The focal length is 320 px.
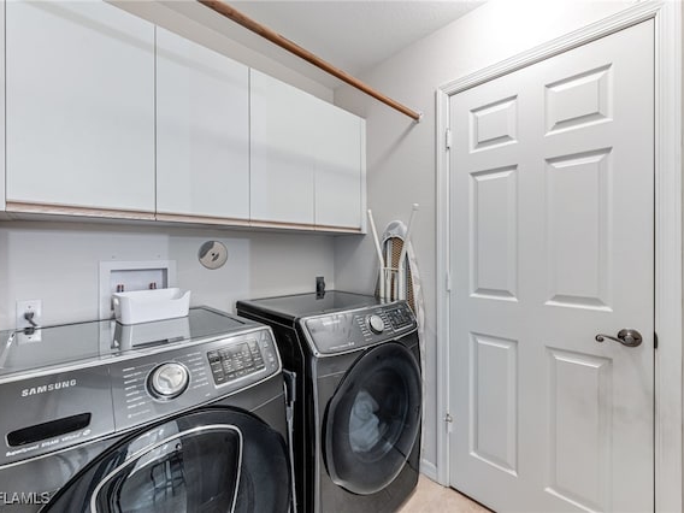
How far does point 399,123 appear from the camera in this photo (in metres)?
1.95

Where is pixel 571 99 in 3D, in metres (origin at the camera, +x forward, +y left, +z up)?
(1.30, -0.96, 0.66)

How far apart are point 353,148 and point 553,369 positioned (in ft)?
5.30

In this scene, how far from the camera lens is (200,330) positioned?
1183mm

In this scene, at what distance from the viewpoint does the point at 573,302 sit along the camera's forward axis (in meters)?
1.32

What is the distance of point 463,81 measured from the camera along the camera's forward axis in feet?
5.39

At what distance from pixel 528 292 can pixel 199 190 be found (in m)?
1.54

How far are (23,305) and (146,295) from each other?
0.40m

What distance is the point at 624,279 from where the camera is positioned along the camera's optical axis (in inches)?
46.8

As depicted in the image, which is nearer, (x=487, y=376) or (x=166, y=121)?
(x=166, y=121)

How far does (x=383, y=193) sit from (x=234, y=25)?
47.9 inches

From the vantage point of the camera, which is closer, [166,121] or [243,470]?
[243,470]

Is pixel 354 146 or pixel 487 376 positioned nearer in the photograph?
pixel 487 376

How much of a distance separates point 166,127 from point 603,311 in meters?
1.90

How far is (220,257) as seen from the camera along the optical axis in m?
1.83

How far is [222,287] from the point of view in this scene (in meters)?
1.83

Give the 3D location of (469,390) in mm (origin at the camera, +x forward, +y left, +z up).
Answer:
(1655, -669, -703)

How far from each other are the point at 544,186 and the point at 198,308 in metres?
1.75

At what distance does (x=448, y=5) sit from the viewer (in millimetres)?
1593

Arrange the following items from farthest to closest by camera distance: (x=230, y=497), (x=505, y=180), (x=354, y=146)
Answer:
1. (x=354, y=146)
2. (x=505, y=180)
3. (x=230, y=497)

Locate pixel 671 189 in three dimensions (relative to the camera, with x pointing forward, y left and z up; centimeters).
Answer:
(108, -115, 23)

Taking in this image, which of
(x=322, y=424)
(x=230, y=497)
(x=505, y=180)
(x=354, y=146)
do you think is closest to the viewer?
(x=230, y=497)

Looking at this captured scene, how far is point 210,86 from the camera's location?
1.43 m
